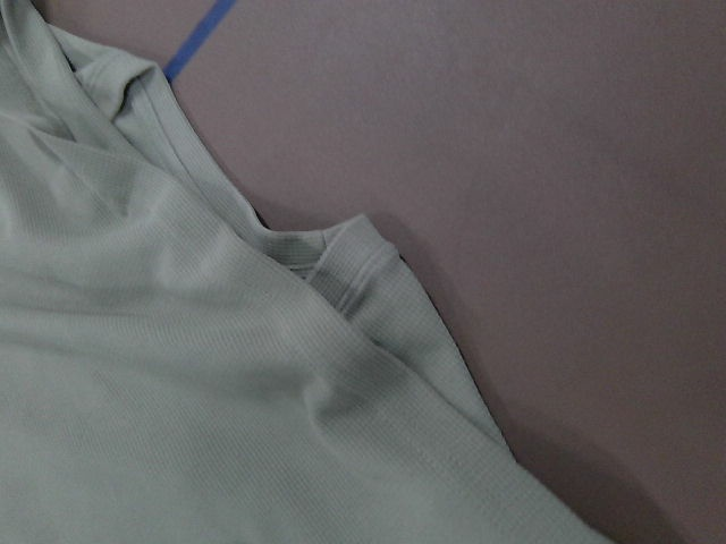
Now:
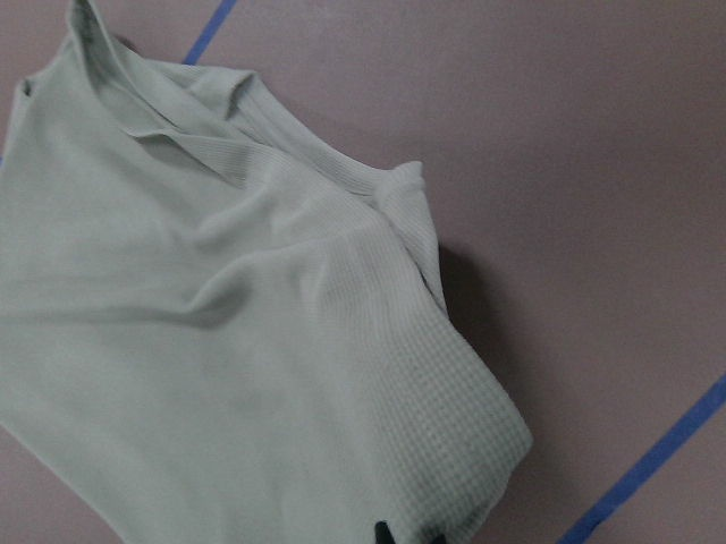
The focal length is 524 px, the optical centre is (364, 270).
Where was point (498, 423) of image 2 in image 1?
out of view
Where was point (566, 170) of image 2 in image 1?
[683, 346]
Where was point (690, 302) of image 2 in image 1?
out of view
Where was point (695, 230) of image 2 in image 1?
out of view
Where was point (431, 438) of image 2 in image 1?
out of view
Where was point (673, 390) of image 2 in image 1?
out of view
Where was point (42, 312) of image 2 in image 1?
out of view
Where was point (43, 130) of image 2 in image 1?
out of view
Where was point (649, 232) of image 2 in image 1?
out of view
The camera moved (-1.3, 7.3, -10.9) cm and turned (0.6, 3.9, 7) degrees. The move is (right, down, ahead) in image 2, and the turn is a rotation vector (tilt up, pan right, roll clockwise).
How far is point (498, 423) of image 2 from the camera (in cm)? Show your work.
In image 1: out of view, so can't triangulate
Estimated depth ~ 18.6 cm
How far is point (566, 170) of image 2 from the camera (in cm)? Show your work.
In image 1: (683, 346)
Lens distortion: small
Corrected for the turn = (683, 346) rotated by (-0.6, -3.9, -7) degrees = (643, 313)
Shift in y = 313 - 170 = 143 px
Pixels from centre = 313 - 270 = 43 px
Depth = (focal length * move down - pixels from centre * move ahead) / shift = (524 * 7.3 - 43 * (-10.9)) / 143 = (3825.2 - (-468.7)) / 143 = 4293.9 / 143 = 30.0 cm
